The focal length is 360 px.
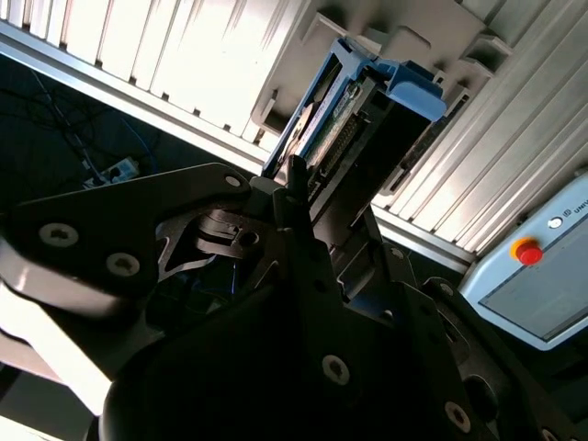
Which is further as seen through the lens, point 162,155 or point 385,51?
point 162,155

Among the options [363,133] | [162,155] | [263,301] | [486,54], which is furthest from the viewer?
[162,155]

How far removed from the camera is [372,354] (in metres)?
0.081

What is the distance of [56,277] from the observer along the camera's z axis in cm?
6.3

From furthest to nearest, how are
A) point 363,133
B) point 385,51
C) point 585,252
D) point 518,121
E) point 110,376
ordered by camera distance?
point 585,252 > point 518,121 > point 385,51 > point 363,133 > point 110,376

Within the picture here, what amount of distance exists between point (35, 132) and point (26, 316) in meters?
1.575

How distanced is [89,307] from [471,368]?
0.097 m

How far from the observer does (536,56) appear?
0.399 metres

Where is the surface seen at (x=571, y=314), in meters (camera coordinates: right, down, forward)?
(0.431, 0.149, 0.555)

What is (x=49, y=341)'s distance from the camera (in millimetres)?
67

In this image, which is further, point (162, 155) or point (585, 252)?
point (162, 155)

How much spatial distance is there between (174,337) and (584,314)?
2.278ft

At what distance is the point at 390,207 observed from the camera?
50.2cm

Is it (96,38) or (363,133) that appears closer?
(363,133)

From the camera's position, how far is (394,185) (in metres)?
0.448

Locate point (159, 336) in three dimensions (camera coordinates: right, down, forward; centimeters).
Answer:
(-2.7, 2.4, 7.2)

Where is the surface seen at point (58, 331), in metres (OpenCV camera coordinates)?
(-0.042, 0.020, 0.064)

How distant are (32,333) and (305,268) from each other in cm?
5.8

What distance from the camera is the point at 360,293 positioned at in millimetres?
122

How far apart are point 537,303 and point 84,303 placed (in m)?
0.635

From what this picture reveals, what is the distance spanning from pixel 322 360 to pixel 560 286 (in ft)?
1.974

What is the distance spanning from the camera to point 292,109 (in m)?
0.427

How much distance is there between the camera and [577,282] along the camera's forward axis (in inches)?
20.58
